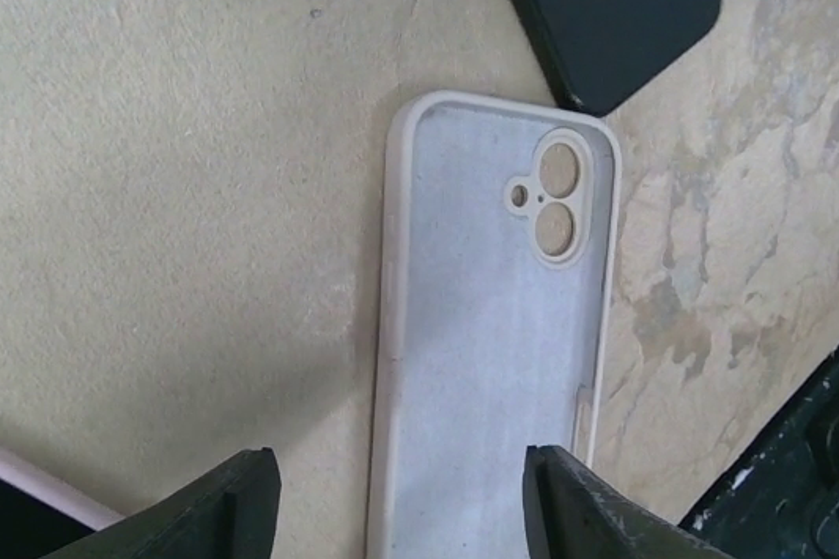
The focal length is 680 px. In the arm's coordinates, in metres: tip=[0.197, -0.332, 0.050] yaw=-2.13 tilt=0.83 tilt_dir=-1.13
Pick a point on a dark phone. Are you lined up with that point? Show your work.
Dark phone: at (616, 18)
Going straight down, the gripper lands at: (330, 419)
Offset right in the image ~ 0.087 m
Offset up in the image ~ 0.113 m
Image right, in the arm's axes = (cos(yaw), sin(yaw)) = (cos(-2.13), sin(-2.13)) = (-0.531, -0.848)
Image up, in the arm's axes = (-sin(yaw), cos(yaw)) = (0.848, -0.531)
Move = offset right * image right + offset up * image up = 0.087 * (-0.531, -0.848) + 0.113 * (0.848, -0.531) = (0.050, -0.134) m
Target = tip + move = (0.197, -0.332) + (0.050, -0.134) = (0.247, -0.466) m
Length of the move = sqrt(0.050**2 + (-0.134)**2) = 0.143 m
Lined up (within 0.02 m)? 0.143 >= 0.02, so no
